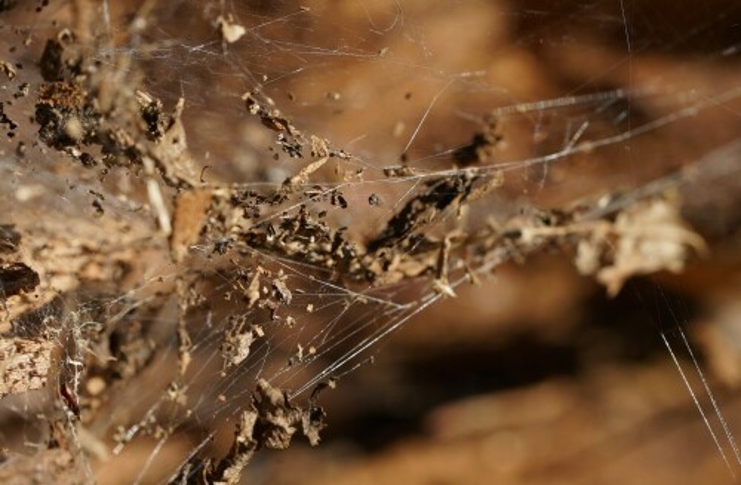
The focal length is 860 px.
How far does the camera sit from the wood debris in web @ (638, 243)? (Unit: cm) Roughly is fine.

8 centimeters

